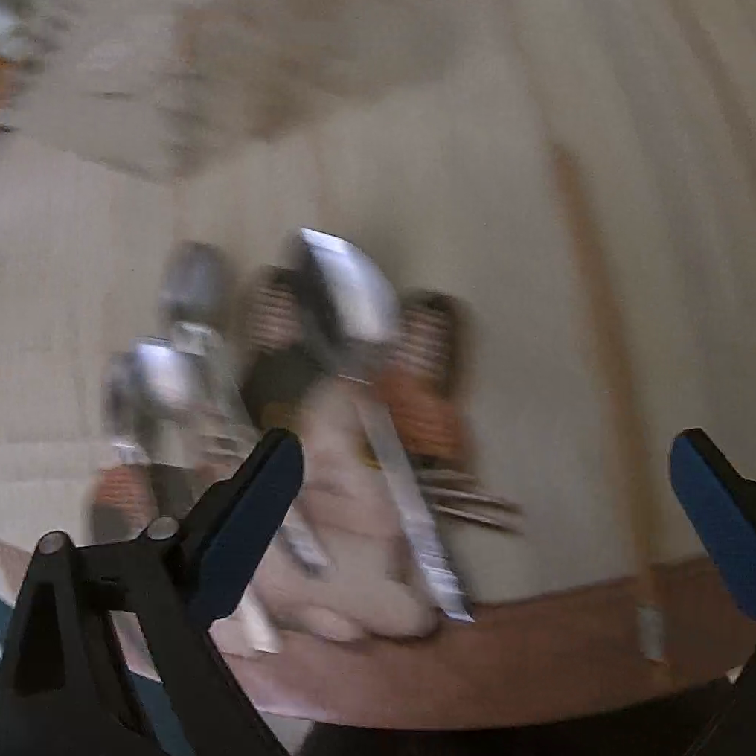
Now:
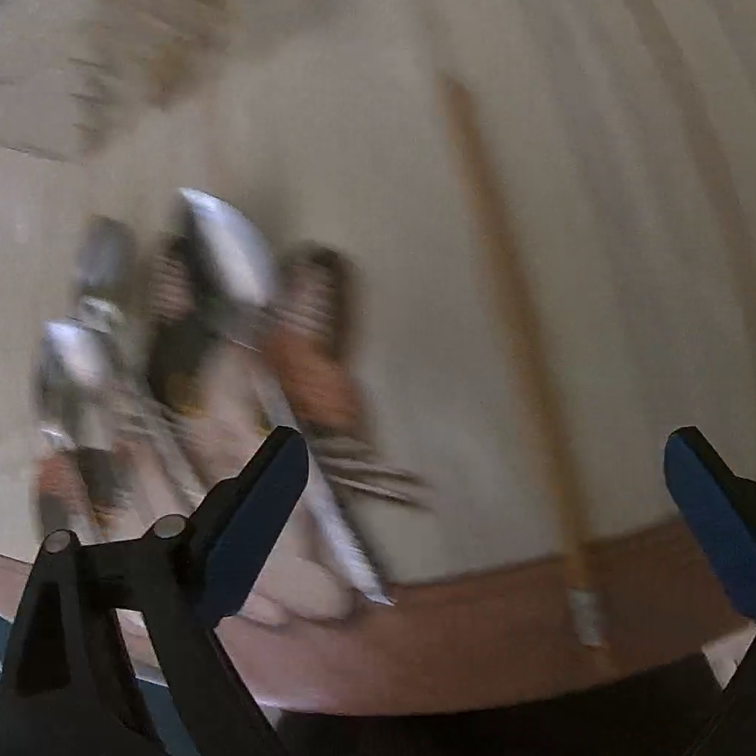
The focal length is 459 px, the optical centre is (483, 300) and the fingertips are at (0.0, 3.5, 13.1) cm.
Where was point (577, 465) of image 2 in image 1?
[653, 495]
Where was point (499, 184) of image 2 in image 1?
[597, 239]
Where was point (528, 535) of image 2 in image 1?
[605, 558]
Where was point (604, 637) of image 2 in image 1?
[665, 652]
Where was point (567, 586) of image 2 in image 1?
[636, 605]
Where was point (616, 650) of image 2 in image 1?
[674, 665]
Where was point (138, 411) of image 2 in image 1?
[229, 434]
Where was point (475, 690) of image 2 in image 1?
[537, 705]
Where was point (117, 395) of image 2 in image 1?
[206, 418]
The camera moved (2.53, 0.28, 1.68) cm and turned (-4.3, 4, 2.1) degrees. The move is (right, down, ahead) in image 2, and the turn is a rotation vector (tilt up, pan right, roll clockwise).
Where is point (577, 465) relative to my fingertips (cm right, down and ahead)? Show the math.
In image 1: (653, 495)
Lens distortion: too large to triangulate
Depth by eye ≈ 15.3 cm
Right of the camera ≈ 3.3 cm
Down from the camera ≈ 5.9 cm
From the fingertips = (right, down, depth) − fingertips = (3.3, 5.9, 15.3) − (0.0, 3.5, 13.1) = (3.3, 2.4, 2.2) cm
Would the fingertips close on that exact spot? no
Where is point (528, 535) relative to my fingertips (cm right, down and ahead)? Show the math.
In image 1: (605, 558)
Lens distortion: too large to triangulate
Depth by eye ≈ 15.2 cm
Right of the camera ≈ 1.7 cm
Down from the camera ≈ 8.6 cm
From the fingertips = (right, down, depth) − fingertips = (1.7, 8.6, 15.2) − (0.0, 3.5, 13.1) = (1.7, 5.1, 2.1) cm
Would the fingertips close on that exact spot? no
